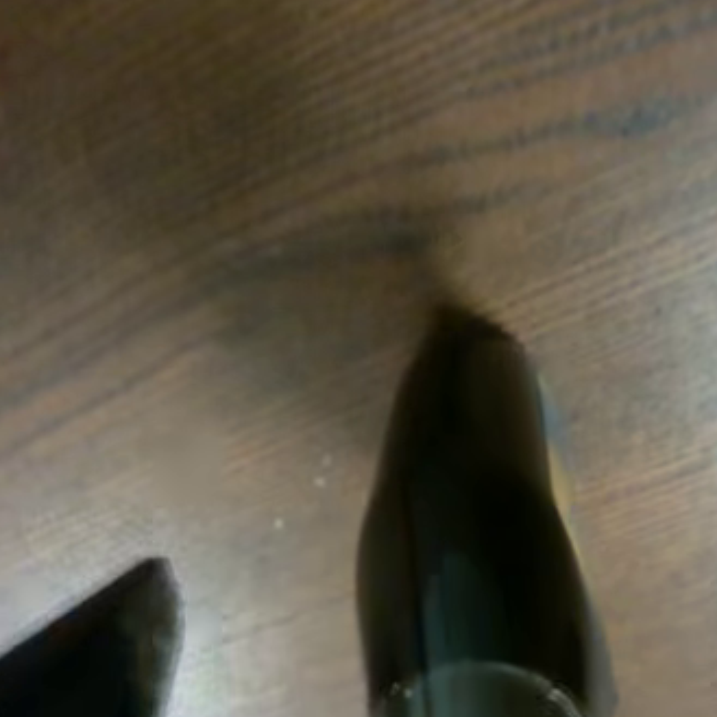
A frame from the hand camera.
[INFO] the dark bottle at pixel (487, 659) observed depth: 8 centimetres.
